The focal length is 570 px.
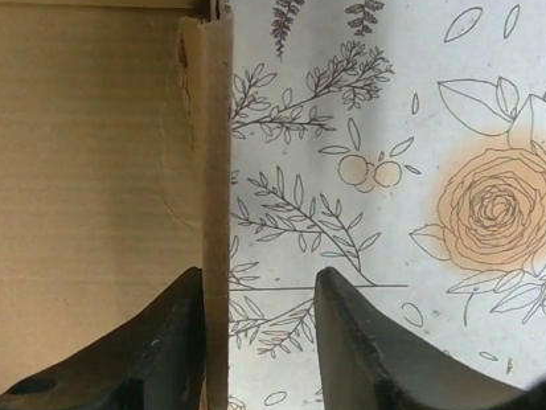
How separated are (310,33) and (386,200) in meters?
0.054

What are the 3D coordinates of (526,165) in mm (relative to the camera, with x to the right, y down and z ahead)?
(76, -12, 172)

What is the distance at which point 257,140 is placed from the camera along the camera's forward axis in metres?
0.165

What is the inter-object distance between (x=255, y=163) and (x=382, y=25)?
0.169ft

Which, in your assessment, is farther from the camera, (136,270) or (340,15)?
(136,270)

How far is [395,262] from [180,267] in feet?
0.221

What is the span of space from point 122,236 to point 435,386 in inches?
4.69

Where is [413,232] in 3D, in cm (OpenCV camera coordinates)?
(4.3, 0.8, 17.7)

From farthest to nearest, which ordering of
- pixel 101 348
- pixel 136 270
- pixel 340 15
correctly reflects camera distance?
pixel 136 270, pixel 340 15, pixel 101 348

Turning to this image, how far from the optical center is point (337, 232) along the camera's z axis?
17.6 cm

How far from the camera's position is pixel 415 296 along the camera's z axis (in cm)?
18.5

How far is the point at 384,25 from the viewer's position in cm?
15.6

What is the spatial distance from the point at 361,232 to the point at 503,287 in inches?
2.05

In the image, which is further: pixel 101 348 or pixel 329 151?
pixel 329 151

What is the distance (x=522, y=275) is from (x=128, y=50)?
0.457 ft

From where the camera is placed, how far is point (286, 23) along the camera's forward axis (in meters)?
0.154

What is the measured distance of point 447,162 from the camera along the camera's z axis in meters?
0.170

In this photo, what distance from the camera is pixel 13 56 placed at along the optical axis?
15.2 cm

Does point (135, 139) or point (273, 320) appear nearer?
point (135, 139)

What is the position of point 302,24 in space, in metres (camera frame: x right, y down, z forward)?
(0.008, -0.048, 0.154)

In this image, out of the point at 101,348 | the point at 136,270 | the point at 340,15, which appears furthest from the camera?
the point at 136,270

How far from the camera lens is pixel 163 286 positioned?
177 mm

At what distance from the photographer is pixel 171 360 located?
9.6 cm
